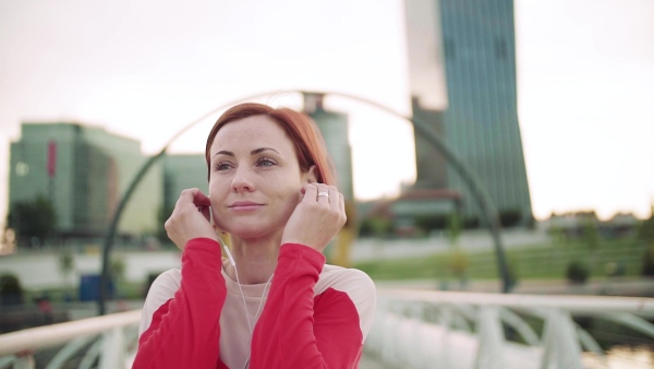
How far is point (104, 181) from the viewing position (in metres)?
71.4

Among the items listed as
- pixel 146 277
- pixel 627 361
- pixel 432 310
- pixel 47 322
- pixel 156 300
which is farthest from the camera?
pixel 146 277

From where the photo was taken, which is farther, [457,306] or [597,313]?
[457,306]

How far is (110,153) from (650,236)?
65.1m

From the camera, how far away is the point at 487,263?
69.9 metres

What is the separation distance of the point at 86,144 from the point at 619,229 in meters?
83.7

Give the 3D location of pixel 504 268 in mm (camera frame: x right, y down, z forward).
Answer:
(4314, 2031, 11352)

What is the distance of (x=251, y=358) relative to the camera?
3.86 feet

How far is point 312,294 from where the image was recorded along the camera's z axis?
1232mm

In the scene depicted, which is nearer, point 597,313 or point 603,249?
point 597,313

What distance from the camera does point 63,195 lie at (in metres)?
66.1

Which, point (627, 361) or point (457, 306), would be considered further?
point (457, 306)

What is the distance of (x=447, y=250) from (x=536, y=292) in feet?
113

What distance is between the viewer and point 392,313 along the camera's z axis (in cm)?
804

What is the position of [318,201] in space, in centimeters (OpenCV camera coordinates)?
(-2, 5, 135)

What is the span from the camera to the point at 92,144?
2462 inches

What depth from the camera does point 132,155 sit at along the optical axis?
6219cm

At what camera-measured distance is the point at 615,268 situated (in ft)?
158

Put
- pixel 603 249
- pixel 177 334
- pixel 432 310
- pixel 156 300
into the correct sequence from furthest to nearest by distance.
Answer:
pixel 603 249 → pixel 432 310 → pixel 156 300 → pixel 177 334

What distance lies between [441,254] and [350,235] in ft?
132

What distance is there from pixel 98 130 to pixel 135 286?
67.9 ft

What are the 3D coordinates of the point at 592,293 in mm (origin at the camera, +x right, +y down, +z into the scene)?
(21301, 8704, 37406)

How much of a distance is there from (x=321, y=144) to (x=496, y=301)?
2.09 m
